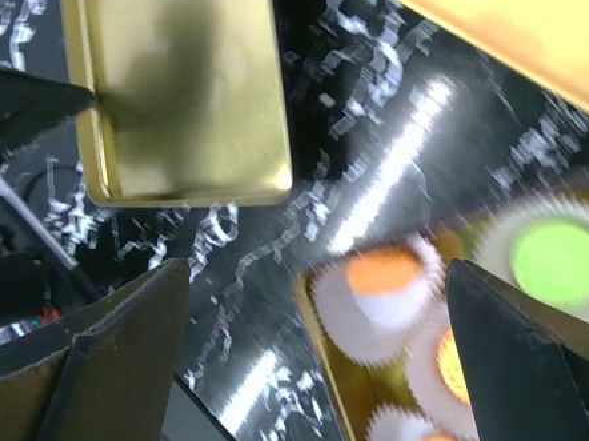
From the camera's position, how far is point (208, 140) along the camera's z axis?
0.344m

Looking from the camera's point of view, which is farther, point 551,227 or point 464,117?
point 464,117

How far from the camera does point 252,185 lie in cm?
33.0

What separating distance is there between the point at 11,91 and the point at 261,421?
0.285 m

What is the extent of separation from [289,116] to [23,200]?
0.321 metres

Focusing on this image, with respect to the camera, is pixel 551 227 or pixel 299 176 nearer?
pixel 551 227

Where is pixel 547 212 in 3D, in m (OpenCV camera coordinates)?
(0.123, -0.004, 0.247)

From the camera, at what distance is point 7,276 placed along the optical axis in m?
0.465

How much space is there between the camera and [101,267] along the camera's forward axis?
470 mm

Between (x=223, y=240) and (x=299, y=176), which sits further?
(x=223, y=240)

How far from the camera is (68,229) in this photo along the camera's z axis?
19.18 inches

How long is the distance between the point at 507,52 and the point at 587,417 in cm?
23.3

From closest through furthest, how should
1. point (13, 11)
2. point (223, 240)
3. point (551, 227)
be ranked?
point (551, 227), point (223, 240), point (13, 11)

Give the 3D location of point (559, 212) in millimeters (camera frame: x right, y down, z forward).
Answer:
(129, -4, 247)

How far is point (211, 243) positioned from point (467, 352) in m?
0.289

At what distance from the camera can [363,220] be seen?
0.325m

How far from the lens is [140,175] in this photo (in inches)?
15.00

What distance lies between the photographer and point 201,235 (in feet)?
1.312

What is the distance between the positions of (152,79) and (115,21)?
5.2cm

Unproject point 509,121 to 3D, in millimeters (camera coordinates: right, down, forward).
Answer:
(115, -53, 270)

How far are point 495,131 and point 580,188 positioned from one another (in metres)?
0.072

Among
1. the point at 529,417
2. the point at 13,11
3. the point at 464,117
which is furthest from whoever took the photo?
the point at 13,11

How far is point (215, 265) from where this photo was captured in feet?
1.302
